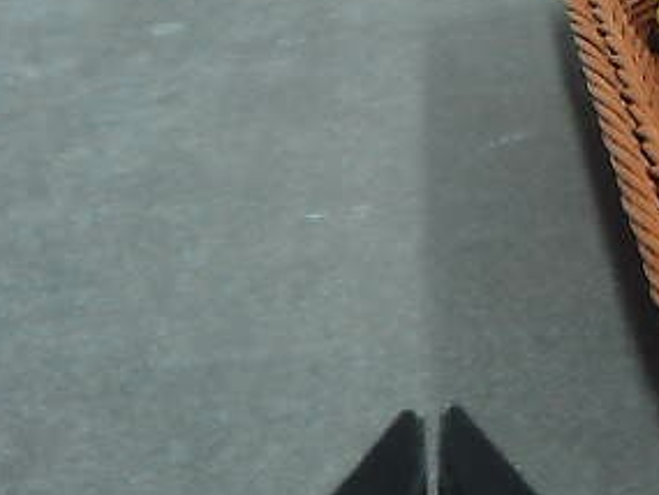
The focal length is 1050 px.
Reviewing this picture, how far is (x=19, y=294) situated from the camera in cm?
37.3

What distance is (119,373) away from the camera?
0.33m

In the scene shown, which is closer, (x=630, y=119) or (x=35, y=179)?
(x=630, y=119)

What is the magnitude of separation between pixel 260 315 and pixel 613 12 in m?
0.15

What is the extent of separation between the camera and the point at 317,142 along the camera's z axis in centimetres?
42.3

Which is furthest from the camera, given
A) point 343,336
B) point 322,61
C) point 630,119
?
point 322,61

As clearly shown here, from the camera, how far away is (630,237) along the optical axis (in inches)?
13.18

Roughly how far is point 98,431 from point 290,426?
0.06 metres

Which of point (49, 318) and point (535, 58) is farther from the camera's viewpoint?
point (535, 58)

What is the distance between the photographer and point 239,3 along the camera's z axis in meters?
0.56

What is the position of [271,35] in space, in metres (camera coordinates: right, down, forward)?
(-0.028, -0.104, 0.516)

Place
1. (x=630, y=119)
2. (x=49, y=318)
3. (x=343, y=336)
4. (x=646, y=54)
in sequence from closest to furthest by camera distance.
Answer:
(x=630, y=119), (x=343, y=336), (x=49, y=318), (x=646, y=54)

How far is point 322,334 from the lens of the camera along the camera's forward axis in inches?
12.83

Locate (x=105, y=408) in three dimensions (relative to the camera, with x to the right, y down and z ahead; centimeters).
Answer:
(-6.5, 4.6, 31.8)

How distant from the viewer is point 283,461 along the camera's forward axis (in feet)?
0.94

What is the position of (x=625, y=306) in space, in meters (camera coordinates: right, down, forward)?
(0.089, 0.018, 0.309)

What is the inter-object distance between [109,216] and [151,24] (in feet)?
0.61

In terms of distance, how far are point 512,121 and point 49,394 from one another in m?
0.20

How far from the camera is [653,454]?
26.3 centimetres

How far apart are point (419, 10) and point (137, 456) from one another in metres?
0.29

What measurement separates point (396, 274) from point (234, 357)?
0.06m

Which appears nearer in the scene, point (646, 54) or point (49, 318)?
point (49, 318)

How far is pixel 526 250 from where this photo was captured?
1.115 ft
